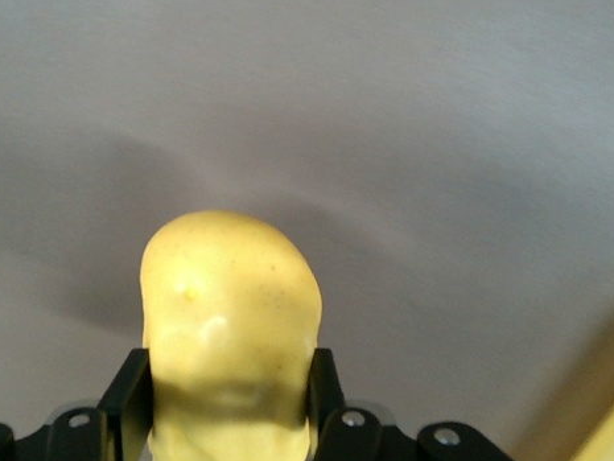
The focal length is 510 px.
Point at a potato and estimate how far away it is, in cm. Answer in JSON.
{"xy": [230, 292], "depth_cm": 12.6}
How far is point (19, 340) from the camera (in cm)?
23.6
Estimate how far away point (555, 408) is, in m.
0.25
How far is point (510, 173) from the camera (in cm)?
21.0
